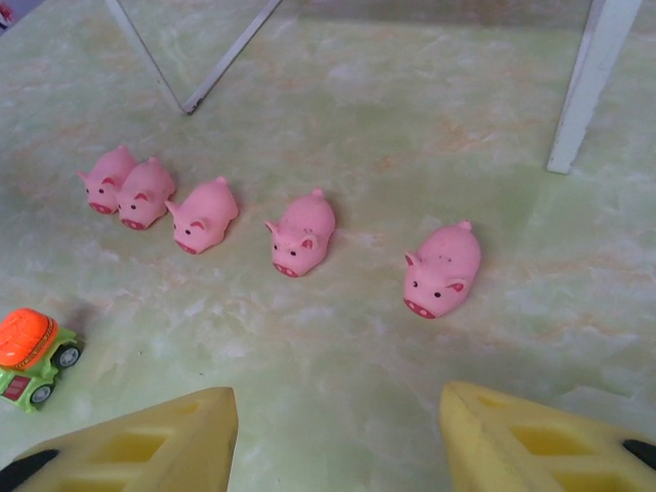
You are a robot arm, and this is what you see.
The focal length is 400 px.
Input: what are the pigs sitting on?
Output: the marbled green floor
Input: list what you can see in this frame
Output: Five pink toy pigs, a green and orange toy truck, white metal legs, a marbled floor and the yellow gripper fingers.
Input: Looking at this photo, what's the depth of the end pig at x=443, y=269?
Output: 187 mm
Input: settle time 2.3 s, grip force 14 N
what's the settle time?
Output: 2.3 s
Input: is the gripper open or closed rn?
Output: The gripper is open.
